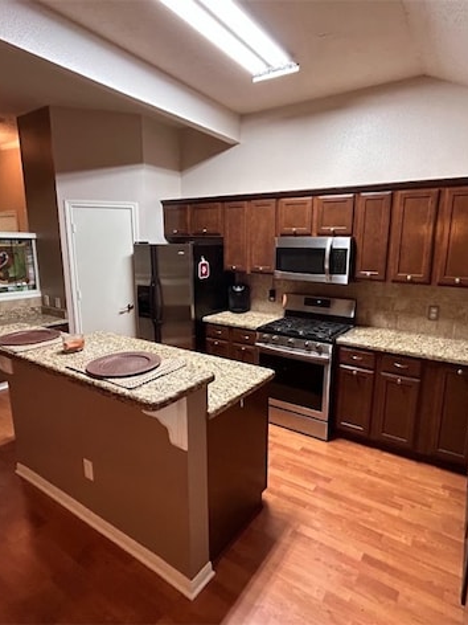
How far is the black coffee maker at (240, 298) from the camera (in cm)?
396.5
